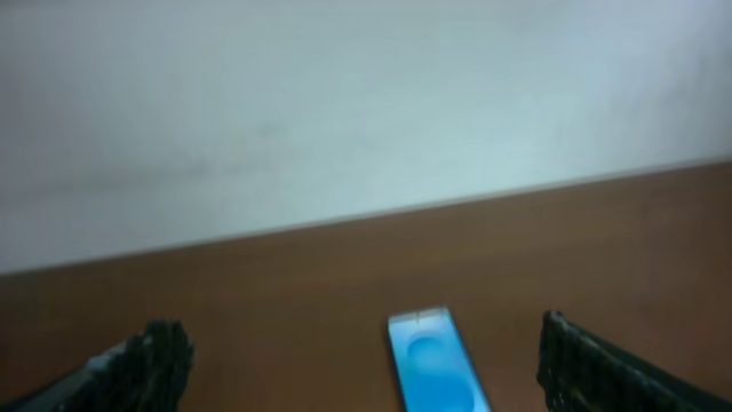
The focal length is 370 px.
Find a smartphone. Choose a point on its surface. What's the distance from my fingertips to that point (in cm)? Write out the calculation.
Where the fingertips would meet: pixel (363, 338), depth ≈ 9.5 cm
Smartphone: pixel (438, 379), depth ≈ 36.7 cm
Forward = object depth - fingertip depth = 36.7 - 9.5 = 27.2 cm
Right of the fingertips ≈ 7.2 cm
Down from the fingertips ≈ 13.8 cm
Straight-line distance = √(forward² + right² + down²) = √(27.2² + 7.2² + 13.8²) = 31.3 cm
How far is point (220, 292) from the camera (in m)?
0.512
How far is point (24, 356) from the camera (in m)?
0.449
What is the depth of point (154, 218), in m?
0.579
